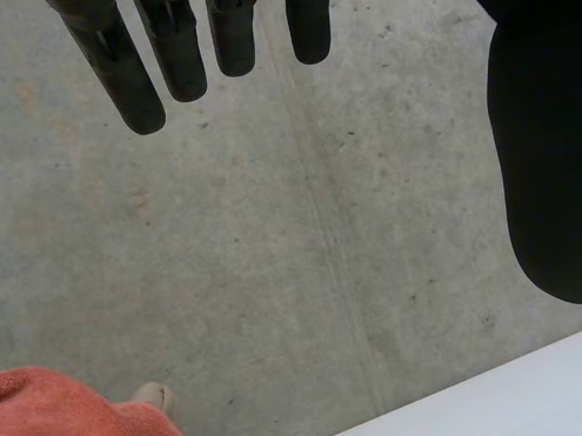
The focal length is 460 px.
The depth of point <191, 155> is 666 millimeters.
The distance between the camera and point <462, 321> comes out to 722 millimeters.
A straight line from point <343, 400> to point <501, 360> would be 271 millimeters long.
Point <343, 400> is at a depth of 683 millimeters.
The distance between the lens and point <251, 187> is 677 millimeters.
distance from point <209, 214> to point <361, 287> is roughly 250 millimeters
Looking through the camera, point <209, 214> is about 666 millimeters away.
The distance between the camera and point <361, 287> comes out to 697 millimeters.
